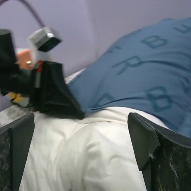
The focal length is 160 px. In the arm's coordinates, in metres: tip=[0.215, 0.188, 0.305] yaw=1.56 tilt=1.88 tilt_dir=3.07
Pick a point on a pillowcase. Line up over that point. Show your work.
Pillowcase: pixel (151, 75)
Where the gripper would land: (94, 167)
Offset right in the picture ≈ 0.124 m
Offset up in the picture ≈ 0.157 m
Picture right, in the arm's axes = (cos(yaw), sin(yaw)) = (cos(1.56), sin(1.56)) = (0.011, 1.000)
Picture up, in the arm's axes = (-sin(yaw), cos(yaw)) = (-1.000, 0.011)
Move = offset right × picture right + offset up × picture up = 0.124 × (0.011, 1.000) + 0.157 × (-1.000, 0.011) = (-0.156, 0.126) m
Target = tip + move = (0.215, 0.188) + (-0.156, 0.126) = (0.059, 0.314) m
Length of the move = √((-0.156)² + 0.126²) = 0.201 m
Lined up to begin with (within 0.02 m)? 0.201 ≥ 0.02, so no
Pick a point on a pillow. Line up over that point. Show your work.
Pillow: pixel (79, 163)
Where the gripper would land: (94, 167)
Offset right in the picture ≈ -0.022 m
Offset up in the picture ≈ 0.016 m
Picture right, in the arm's axes = (cos(yaw), sin(yaw)) = (cos(1.56), sin(1.56)) = (0.011, 1.000)
Picture up, in the arm's axes = (-sin(yaw), cos(yaw)) = (-1.000, 0.011)
Move = offset right × picture right + offset up × picture up = -0.022 × (0.011, 1.000) + 0.016 × (-1.000, 0.011) = (-0.016, -0.022) m
Target = tip + move = (0.215, 0.188) + (-0.016, -0.022) = (0.199, 0.166) m
Length of the move = √((-0.016)² + (-0.022)²) = 0.027 m
Lined up to begin with (within 0.02 m)? 0.027 ≥ 0.02, so no
